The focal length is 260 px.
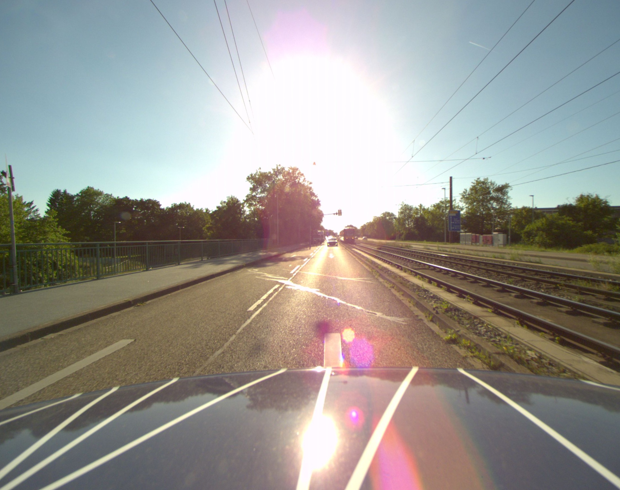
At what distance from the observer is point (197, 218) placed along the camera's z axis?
7665 centimetres

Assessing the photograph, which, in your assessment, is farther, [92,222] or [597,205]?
[92,222]

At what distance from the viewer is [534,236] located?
2349 centimetres

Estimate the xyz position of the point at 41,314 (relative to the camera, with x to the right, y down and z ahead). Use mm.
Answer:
(-5657, 1476, 5929)

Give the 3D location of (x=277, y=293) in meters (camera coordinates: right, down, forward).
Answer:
(-0.96, 1.48, 8.02)

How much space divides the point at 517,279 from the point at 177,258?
51.1 feet

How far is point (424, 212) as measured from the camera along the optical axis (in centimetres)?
6440

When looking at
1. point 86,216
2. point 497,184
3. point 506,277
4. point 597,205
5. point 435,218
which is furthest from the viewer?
point 86,216

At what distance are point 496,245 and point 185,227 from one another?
71.5 meters

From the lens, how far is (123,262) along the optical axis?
11.0 metres

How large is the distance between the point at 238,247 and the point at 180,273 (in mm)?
11638

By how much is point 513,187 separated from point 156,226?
3400 inches

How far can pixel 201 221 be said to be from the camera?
259 ft

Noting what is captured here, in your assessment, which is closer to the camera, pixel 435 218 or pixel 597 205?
pixel 597 205

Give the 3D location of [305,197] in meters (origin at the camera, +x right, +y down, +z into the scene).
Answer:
(-0.77, -10.66, 57.06)

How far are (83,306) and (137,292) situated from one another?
150 cm

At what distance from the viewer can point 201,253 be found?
17092 mm

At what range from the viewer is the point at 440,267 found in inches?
498

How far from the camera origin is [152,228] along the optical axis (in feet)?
244

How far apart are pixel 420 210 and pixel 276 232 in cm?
5060

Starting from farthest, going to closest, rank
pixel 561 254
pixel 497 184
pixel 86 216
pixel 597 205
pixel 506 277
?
pixel 86 216 > pixel 497 184 > pixel 597 205 > pixel 561 254 > pixel 506 277

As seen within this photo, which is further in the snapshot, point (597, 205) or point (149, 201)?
point (149, 201)

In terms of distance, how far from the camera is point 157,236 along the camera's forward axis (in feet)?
230
